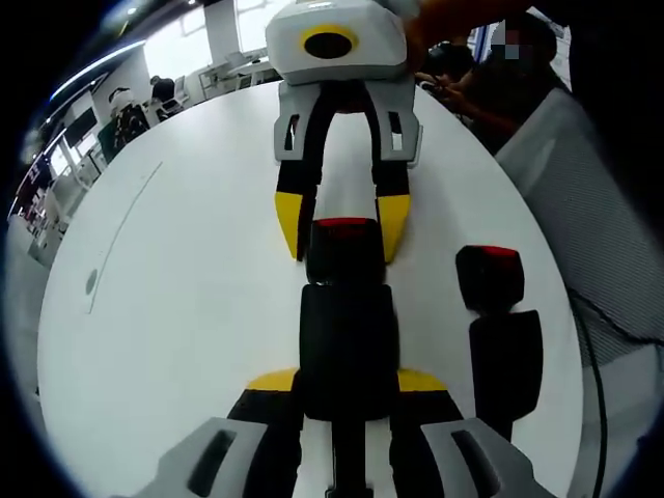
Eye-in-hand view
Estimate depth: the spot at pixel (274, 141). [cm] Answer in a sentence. The depth of the spot at pixel (274, 141) is 13.3 cm.
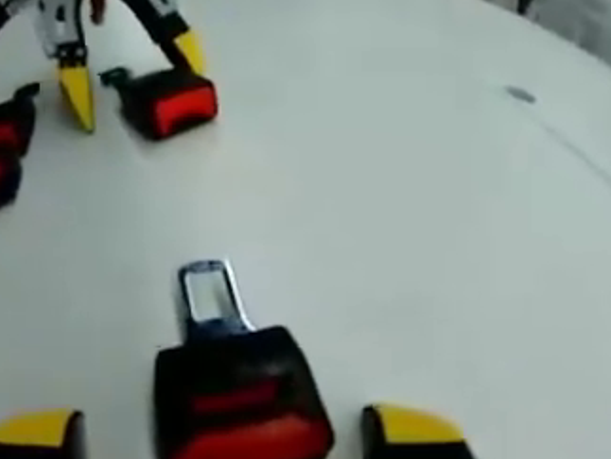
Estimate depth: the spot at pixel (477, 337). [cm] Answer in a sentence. The depth of the spot at pixel (477, 337) is 16.2 cm.
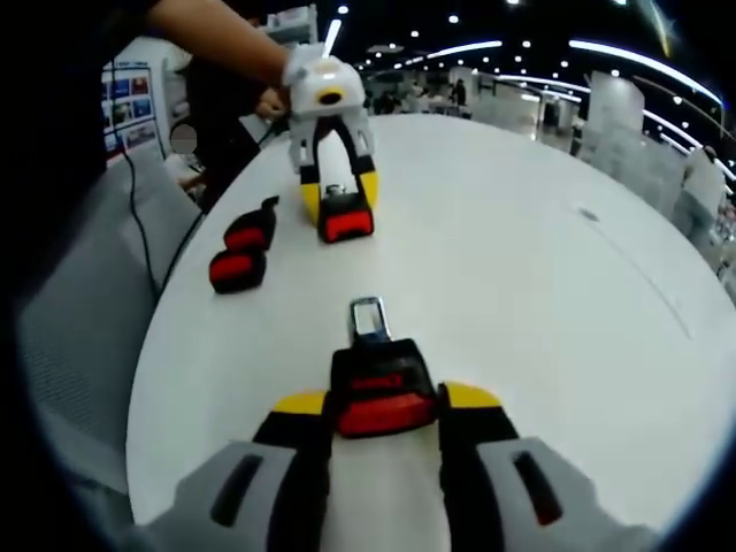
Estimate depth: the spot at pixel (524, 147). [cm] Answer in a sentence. The depth of the spot at pixel (524, 147) is 64.4 cm.
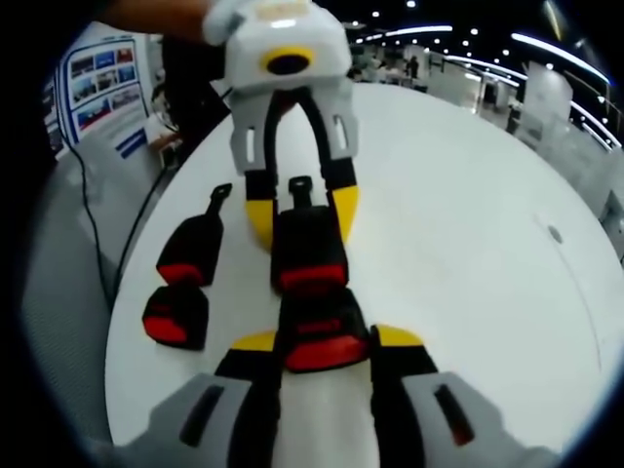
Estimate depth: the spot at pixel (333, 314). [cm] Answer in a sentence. The depth of the spot at pixel (333, 314) is 11.1 cm.
